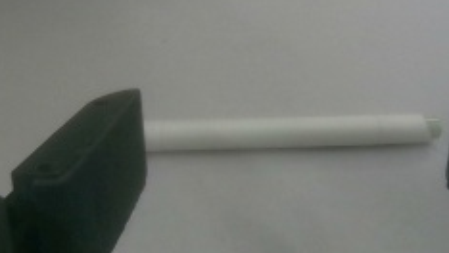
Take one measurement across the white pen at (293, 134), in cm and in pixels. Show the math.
Actual size ≈ 1.3 cm
Edges: (293, 116), (293, 147)
Size in the image = 147 − 116 = 31 px
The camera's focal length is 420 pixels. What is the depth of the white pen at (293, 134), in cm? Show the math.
Distance from the camera = focal length × actual size / size in the image = 420 × 1.3 / 31 = 17.6 cm
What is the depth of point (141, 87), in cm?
19.8
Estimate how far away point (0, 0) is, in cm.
23.3
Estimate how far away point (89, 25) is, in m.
0.23
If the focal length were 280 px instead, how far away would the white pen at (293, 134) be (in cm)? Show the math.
Distance from the camera = focal length × actual size / size in the image = 280 × 1.3 / 31 = 11.7 cm
